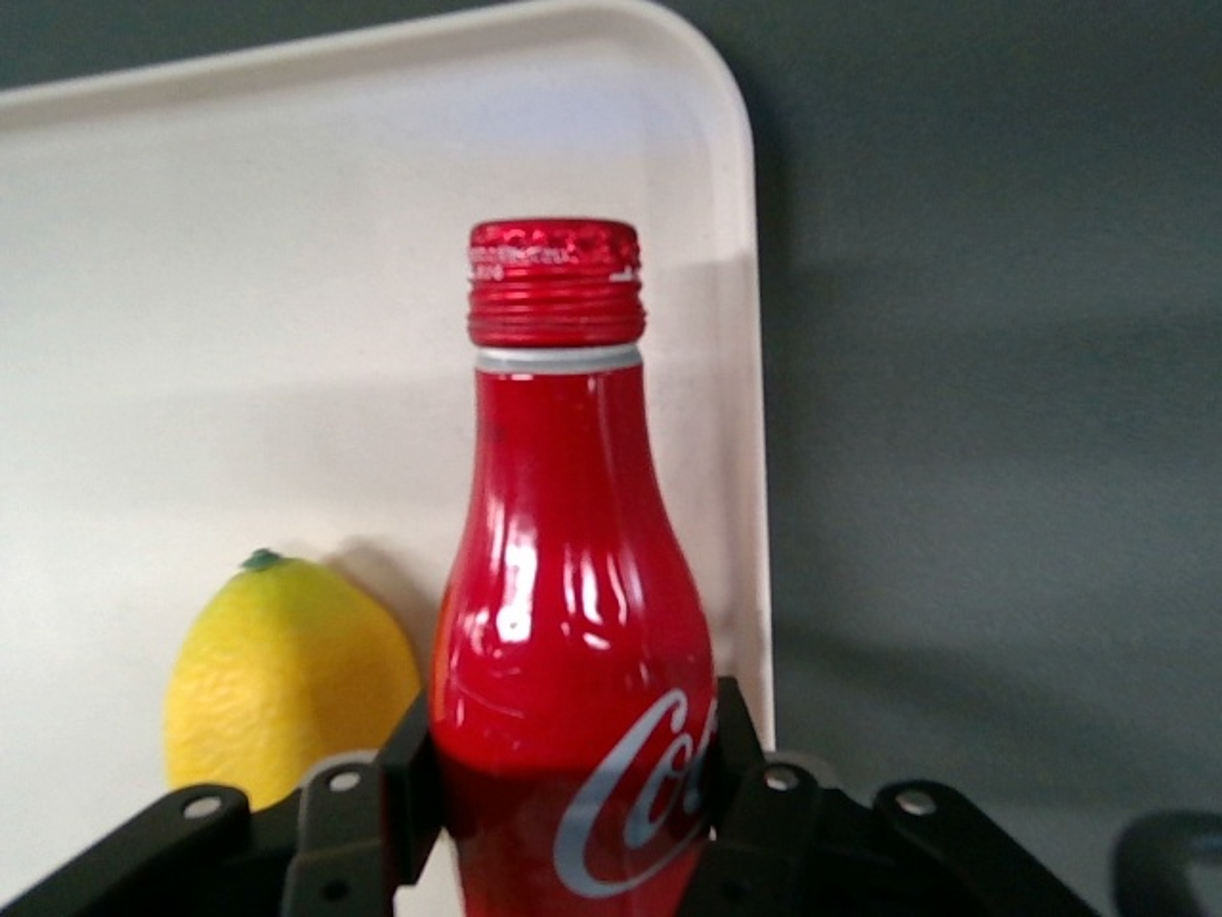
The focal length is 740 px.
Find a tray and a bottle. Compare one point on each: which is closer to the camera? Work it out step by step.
Tray: pixel (235, 352), depth: about 19.7 cm
Bottle: pixel (575, 682), depth: about 11.3 cm
Comparison: 11.3 < 19.7
Answer: bottle
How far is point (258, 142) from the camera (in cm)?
18.5
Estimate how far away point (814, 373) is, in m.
0.168
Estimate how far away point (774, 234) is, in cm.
16.5
